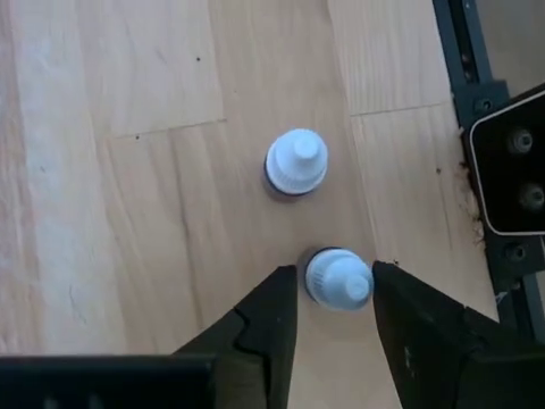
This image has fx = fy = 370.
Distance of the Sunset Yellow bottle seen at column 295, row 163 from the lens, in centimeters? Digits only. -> 9.3
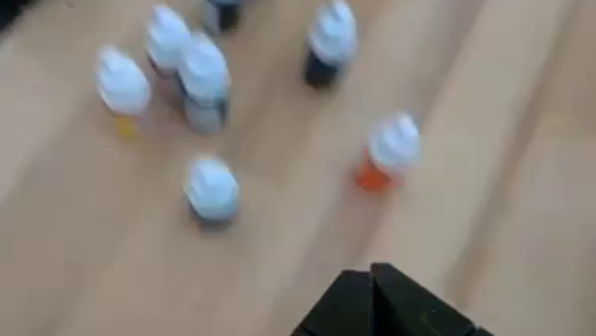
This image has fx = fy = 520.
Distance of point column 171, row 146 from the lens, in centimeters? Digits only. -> 22.2
